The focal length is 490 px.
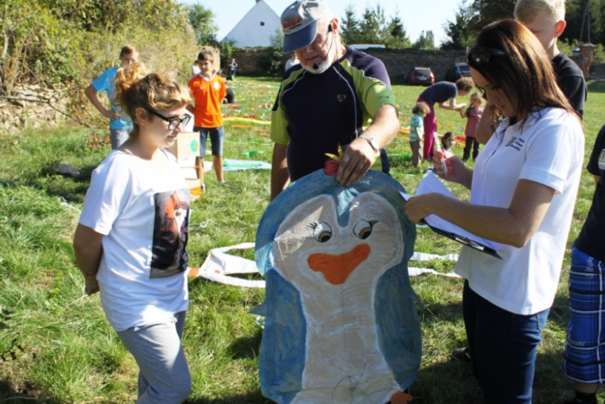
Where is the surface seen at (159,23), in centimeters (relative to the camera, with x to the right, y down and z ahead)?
(-426, -531, 1465)

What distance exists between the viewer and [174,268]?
202 cm

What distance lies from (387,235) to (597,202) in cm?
109

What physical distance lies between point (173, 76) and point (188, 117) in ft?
0.79

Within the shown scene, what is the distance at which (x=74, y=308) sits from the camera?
3.25 meters

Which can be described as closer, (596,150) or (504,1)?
(596,150)

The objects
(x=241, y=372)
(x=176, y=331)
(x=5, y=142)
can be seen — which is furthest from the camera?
(x=5, y=142)

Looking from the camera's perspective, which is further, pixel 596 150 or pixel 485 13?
pixel 485 13

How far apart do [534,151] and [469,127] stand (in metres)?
6.16

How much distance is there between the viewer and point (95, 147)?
800 centimetres

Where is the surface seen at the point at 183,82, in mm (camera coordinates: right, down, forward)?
(-4080, -4094, 16770)

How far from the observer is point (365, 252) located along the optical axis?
2204 mm

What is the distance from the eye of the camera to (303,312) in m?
2.18

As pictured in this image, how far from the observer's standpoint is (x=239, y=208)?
5415 mm

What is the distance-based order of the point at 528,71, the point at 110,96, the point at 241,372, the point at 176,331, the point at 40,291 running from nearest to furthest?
the point at 528,71 < the point at 176,331 < the point at 241,372 < the point at 40,291 < the point at 110,96

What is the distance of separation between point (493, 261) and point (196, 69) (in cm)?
746

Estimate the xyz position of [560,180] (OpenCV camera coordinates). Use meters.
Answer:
(0.80, -0.07, 1.50)

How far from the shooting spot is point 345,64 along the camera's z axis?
233 cm

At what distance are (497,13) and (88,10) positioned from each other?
3877 centimetres

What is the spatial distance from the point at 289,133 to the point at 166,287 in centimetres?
102

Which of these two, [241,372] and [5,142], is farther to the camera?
[5,142]

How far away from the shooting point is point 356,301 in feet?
7.34

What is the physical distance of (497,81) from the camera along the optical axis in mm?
1642
